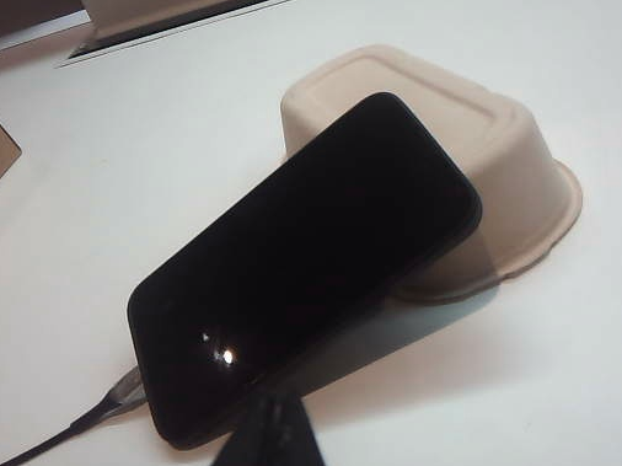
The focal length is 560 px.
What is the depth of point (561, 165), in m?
0.29
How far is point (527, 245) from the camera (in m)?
0.25
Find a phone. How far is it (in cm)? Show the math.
Position in the image: (370, 202)
Endpoints: (143, 381), (440, 148)
Size in the image = √((440 − 143)² + (381 − 148)²) = 377 px
True size ≈ 16.1 cm
Depth = focal length × true size ÷ size in the image = 560 × 16.1 ÷ 377 = 23.9 cm
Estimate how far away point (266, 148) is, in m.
0.40
